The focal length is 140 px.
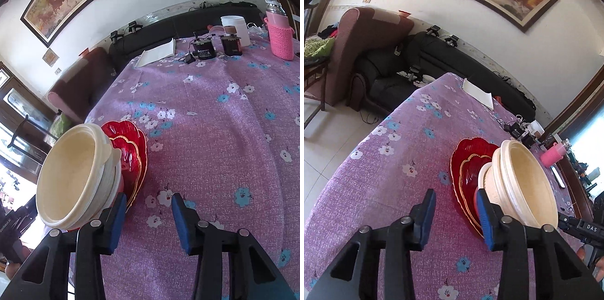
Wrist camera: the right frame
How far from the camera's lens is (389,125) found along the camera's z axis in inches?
8.32

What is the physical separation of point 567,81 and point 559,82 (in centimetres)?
15.8

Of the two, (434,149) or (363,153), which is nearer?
(363,153)

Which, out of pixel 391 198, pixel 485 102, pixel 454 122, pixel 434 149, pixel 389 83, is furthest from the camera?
pixel 389 83

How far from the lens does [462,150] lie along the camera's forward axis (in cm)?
22.1

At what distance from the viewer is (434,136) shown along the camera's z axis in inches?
10.13

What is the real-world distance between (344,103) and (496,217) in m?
1.571

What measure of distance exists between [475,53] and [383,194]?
1.820 meters

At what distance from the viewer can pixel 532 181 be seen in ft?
0.719

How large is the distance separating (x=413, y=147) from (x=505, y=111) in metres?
0.654

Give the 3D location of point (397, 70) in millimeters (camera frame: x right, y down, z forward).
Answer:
(-528, -751, 1104)

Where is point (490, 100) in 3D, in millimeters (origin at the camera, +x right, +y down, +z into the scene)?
(184, -250, 670)

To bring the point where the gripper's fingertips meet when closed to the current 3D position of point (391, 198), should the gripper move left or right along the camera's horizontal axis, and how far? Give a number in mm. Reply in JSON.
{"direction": "left", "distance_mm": 72}

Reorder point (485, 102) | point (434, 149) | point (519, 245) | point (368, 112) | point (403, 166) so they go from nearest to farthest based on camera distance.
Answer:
point (519, 245), point (403, 166), point (434, 149), point (485, 102), point (368, 112)

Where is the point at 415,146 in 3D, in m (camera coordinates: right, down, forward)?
(-0.058, -0.006, 0.213)

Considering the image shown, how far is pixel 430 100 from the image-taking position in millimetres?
329

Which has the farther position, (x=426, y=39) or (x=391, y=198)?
(x=426, y=39)

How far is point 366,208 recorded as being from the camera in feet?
0.377

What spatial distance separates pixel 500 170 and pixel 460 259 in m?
0.121

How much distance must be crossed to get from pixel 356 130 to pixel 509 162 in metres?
1.224

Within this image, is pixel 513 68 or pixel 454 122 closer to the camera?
pixel 454 122

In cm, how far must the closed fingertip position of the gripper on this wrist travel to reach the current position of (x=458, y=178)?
5.8

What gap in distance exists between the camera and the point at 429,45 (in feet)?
3.950

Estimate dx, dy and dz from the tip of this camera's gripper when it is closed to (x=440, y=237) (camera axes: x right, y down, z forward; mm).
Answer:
(-18, 64, 16)

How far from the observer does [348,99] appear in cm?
102.4

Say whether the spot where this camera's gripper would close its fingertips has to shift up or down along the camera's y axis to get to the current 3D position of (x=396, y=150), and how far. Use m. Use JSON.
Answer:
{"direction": "up", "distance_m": 0.040}

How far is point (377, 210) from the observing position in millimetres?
123
